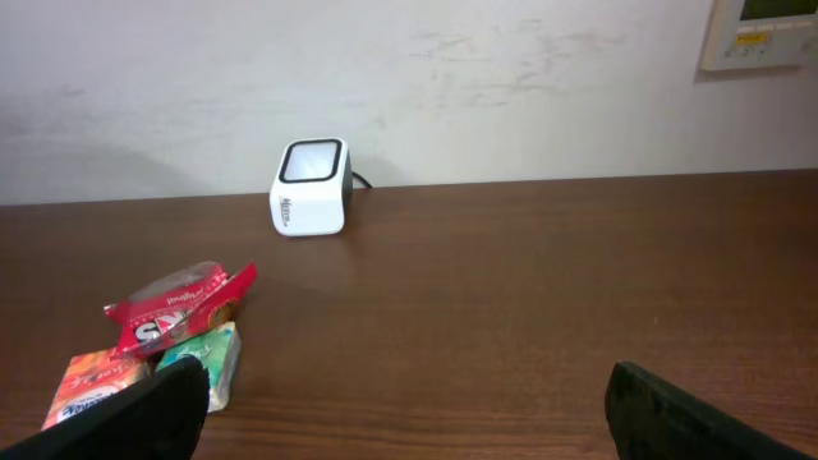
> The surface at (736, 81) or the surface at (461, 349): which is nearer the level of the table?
surface at (461, 349)
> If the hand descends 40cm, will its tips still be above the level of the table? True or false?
false
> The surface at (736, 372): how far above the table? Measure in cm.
0.0
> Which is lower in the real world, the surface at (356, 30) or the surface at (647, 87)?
surface at (647, 87)
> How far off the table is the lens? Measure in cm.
25.0
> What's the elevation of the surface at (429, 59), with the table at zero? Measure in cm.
17.9
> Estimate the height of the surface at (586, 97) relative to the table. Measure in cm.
11.7
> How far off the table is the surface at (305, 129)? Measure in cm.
9.8
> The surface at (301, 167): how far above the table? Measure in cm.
7.4
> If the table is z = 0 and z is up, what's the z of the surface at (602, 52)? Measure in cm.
17.1
